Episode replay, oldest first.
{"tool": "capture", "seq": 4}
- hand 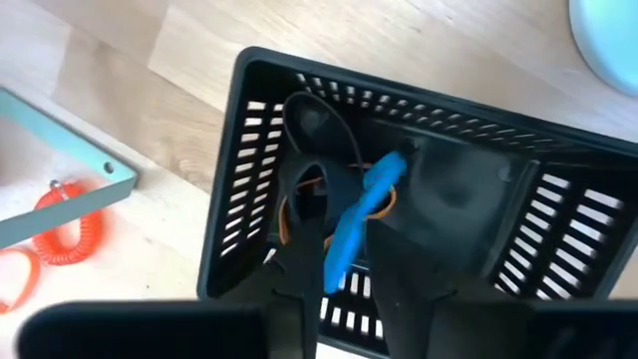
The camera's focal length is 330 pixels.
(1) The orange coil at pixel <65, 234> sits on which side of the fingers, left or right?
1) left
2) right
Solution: 1
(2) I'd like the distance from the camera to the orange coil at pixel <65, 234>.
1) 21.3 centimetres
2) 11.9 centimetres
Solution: 1
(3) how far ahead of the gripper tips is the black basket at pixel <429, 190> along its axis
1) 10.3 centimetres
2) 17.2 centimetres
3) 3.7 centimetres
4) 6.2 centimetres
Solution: 4
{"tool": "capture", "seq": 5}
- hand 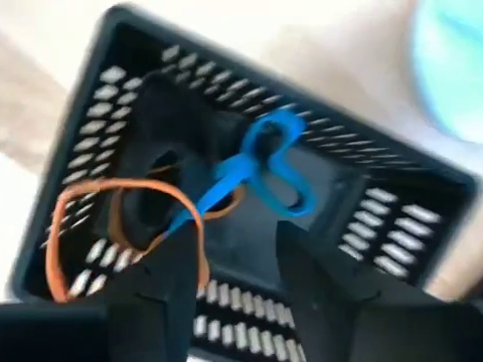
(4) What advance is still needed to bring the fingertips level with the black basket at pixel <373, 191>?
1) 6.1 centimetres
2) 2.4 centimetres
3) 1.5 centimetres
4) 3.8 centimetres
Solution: 1
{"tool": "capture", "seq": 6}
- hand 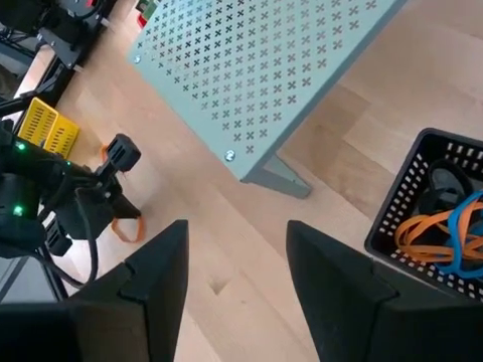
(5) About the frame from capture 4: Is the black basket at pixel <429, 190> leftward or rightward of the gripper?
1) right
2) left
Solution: 1
